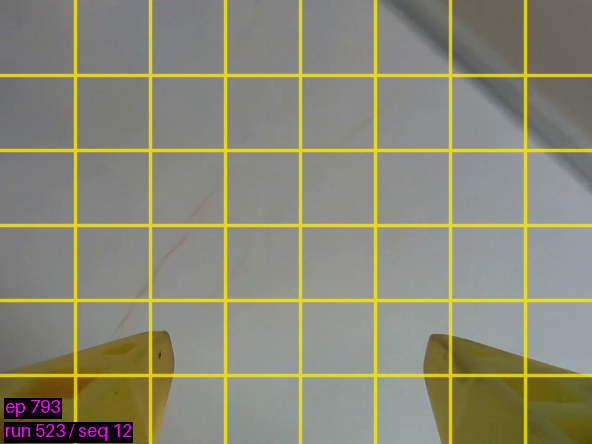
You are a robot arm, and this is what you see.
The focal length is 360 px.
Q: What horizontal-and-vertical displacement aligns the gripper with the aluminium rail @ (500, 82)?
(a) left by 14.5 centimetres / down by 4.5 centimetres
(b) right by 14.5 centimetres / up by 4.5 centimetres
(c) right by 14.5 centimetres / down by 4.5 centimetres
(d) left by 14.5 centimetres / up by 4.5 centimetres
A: (b)
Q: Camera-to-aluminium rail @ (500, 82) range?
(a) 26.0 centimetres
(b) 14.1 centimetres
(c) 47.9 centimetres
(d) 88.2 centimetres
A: (a)
